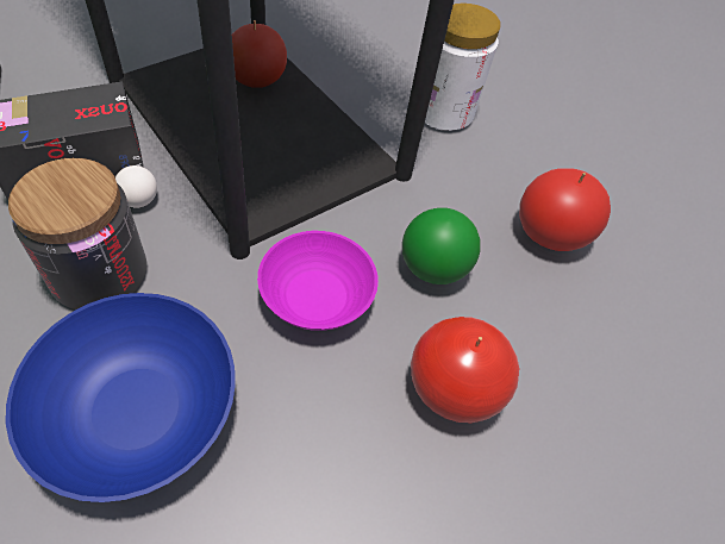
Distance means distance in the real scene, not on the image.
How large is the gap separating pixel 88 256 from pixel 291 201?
20.4cm

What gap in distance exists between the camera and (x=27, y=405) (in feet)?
1.25

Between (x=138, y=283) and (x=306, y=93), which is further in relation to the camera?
(x=306, y=93)

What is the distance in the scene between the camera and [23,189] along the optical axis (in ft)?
1.31

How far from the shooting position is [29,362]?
388 mm

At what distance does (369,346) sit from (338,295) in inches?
2.12

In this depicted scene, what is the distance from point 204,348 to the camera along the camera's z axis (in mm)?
429

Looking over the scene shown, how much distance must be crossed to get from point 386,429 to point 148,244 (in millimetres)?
271

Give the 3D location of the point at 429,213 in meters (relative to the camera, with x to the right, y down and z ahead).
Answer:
(0.055, -0.049, 0.486)

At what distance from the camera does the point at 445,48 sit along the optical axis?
56.9 cm

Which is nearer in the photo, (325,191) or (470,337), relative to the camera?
(470,337)

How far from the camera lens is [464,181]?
0.60 metres

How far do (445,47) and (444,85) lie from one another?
0.130ft

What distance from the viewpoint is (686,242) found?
0.58m

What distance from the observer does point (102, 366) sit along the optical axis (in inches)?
16.87

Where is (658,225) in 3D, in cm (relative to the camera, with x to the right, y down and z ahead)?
(29.1, -4.6, 59.1)
